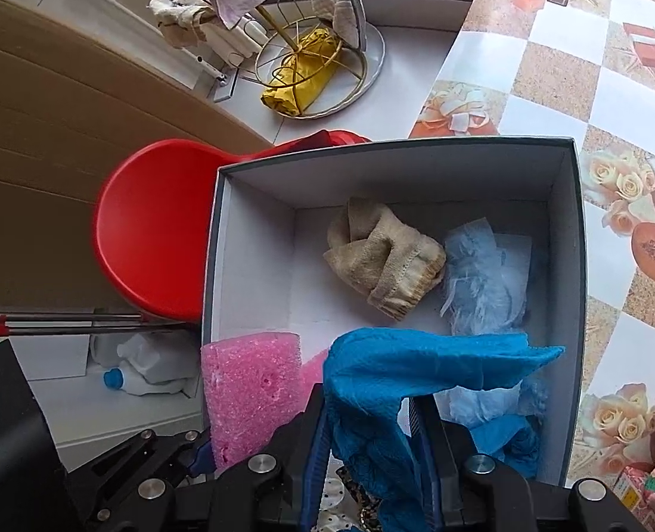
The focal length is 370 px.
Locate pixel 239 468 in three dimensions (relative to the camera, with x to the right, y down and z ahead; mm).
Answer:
(-21, 45, 73)

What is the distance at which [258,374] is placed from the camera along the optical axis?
160mm

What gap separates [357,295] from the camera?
275mm

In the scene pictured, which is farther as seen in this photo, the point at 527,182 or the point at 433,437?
the point at 527,182

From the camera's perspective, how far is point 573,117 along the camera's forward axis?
21.7 centimetres

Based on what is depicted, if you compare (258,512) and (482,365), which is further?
(482,365)

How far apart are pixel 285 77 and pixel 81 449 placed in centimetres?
108.4

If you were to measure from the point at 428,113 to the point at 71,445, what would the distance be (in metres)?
0.93

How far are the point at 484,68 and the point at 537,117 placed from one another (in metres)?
0.06

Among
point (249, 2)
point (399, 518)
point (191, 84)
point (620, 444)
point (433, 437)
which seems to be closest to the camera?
point (433, 437)

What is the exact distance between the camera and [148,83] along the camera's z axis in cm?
61.2

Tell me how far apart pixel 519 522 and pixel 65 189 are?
841mm

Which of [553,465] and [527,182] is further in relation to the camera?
[527,182]

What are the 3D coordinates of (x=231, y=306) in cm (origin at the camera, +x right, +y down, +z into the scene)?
(-6.3, 2.6, 23.4)

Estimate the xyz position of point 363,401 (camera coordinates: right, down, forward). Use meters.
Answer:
(0.009, 0.034, 0.087)

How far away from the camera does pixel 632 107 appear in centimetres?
19.4

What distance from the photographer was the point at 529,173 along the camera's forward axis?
0.18 metres

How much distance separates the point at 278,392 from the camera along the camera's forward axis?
166 millimetres

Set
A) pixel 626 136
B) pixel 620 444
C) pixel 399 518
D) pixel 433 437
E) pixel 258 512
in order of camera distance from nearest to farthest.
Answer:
pixel 258 512, pixel 433 437, pixel 399 518, pixel 620 444, pixel 626 136

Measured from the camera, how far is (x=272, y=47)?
3.536 ft

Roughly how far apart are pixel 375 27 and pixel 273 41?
13.89 inches

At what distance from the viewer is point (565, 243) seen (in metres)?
0.16

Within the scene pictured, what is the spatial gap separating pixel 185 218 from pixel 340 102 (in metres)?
0.57
